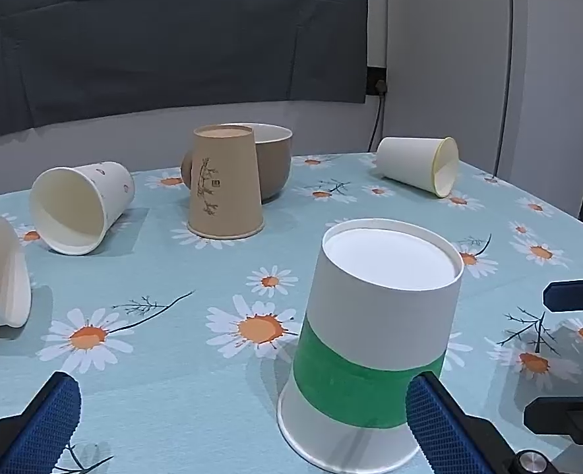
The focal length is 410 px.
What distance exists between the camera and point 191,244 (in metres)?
0.330

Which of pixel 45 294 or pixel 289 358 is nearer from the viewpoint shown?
pixel 289 358

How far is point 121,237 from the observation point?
0.333 m

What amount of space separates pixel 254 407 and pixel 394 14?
119.5 cm

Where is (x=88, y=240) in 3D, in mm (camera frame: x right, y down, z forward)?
(-165, 2, 303)

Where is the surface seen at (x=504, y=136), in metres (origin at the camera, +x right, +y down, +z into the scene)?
(0.488, -0.231, 0.813)

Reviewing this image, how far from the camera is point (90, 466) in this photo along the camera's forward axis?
0.139 m

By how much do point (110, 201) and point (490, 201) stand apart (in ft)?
1.454

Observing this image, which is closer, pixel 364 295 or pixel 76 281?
pixel 364 295

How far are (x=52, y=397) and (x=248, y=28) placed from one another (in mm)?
1036

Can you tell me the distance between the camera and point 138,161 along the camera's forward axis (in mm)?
985

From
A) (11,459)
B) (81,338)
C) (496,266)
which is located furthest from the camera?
(496,266)

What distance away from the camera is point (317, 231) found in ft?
1.193

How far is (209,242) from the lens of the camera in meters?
0.335

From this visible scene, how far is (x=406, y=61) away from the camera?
1.066 meters

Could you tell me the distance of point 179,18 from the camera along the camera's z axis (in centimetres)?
86.1

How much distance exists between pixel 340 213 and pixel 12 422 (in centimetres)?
35.9

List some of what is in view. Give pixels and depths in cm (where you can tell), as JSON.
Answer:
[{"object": "daisy tablecloth", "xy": [177, 426], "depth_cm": 16.7}, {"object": "green band", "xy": [361, 393]}, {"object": "yellow-rimmed cup", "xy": [421, 165], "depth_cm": 45.9}, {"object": "fridge", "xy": [493, 64], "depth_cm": 79.2}, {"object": "white patterned cup", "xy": [81, 209], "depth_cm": 30.1}, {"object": "brown cup", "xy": [224, 182], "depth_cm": 32.4}]
